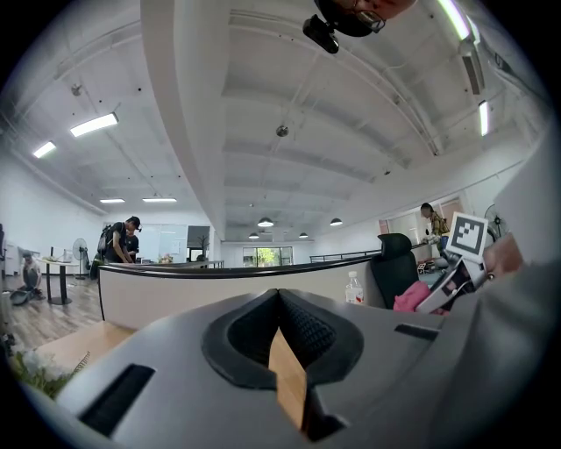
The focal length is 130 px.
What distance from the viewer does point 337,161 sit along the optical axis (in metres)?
3.520

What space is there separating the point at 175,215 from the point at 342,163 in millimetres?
5876

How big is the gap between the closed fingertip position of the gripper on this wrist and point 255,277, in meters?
0.461

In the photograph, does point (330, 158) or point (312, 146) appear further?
point (330, 158)

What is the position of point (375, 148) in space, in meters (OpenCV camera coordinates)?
(2.512, -1.977, 2.666)

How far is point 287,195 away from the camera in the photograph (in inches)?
195.47

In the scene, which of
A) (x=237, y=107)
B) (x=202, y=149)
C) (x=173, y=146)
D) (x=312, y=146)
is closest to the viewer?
(x=173, y=146)

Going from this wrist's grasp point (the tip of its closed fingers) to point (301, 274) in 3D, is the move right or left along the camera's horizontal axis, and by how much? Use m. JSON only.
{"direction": "right", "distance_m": 0.104}

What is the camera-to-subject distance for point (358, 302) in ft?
1.348

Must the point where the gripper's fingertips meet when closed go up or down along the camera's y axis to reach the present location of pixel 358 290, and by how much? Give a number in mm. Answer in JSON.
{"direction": "down", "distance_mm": 195}

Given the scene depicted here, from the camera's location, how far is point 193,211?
4.304 m

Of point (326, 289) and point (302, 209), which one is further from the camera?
point (302, 209)

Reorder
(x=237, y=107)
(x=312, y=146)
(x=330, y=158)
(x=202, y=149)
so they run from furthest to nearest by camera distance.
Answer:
(x=330, y=158), (x=312, y=146), (x=237, y=107), (x=202, y=149)

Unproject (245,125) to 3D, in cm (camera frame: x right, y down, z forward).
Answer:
(-66.4, -206.4, 232.2)

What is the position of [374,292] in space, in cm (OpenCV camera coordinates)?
(62.3, 43.4, 68.7)

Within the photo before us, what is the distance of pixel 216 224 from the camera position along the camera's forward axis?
4.010 metres

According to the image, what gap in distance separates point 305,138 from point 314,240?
4666 mm

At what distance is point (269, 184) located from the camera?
4334mm

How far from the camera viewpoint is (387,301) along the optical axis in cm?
56.9

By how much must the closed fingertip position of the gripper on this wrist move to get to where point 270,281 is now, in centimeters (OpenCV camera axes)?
(-4.0, 18.7, 43.2)

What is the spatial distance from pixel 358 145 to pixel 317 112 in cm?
152.0

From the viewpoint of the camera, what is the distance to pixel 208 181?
80.56 inches

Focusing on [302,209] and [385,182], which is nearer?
[385,182]

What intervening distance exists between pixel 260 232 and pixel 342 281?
588.7cm

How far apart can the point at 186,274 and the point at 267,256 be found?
5529 millimetres

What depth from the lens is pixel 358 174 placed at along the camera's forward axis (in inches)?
159.92

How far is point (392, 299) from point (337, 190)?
5065mm
